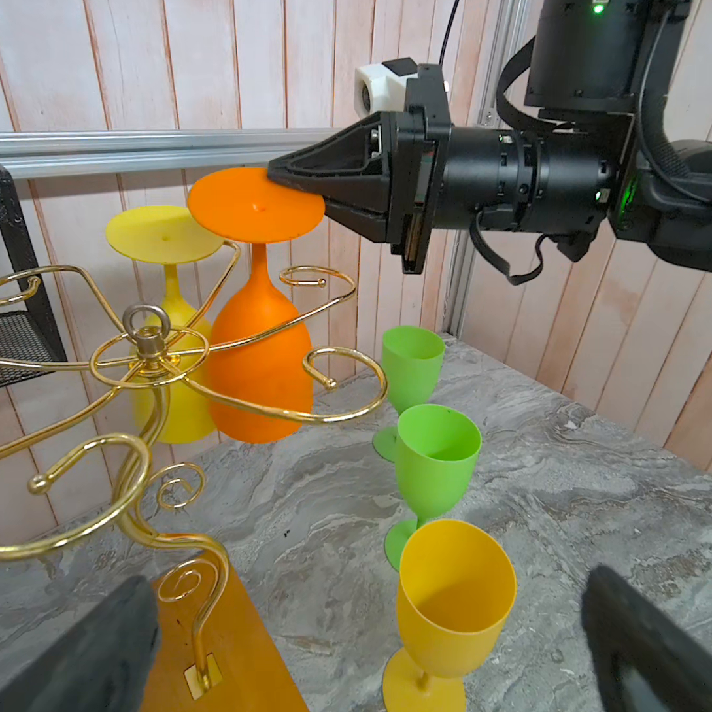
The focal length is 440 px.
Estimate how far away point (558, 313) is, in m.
0.81
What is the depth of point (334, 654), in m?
0.41
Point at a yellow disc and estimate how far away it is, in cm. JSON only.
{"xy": [412, 697], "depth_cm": 38.3}
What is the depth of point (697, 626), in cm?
45.8
